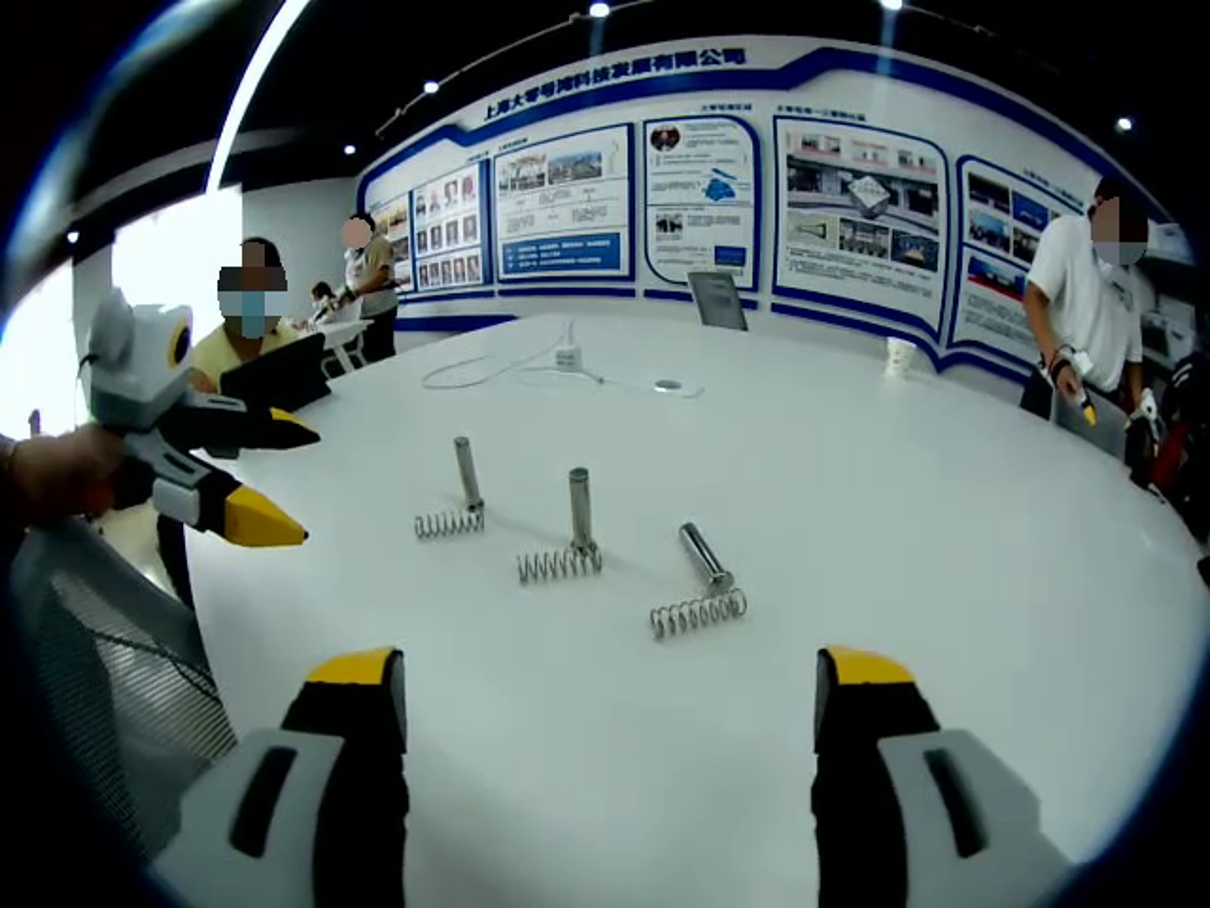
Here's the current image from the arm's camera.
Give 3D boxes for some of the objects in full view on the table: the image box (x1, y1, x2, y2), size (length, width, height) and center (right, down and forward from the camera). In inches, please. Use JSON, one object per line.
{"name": "silver metal pin", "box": [679, 522, 734, 596], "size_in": [2.2, 0.5, 0.6], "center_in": [2.4, 2.5, 9.2]}

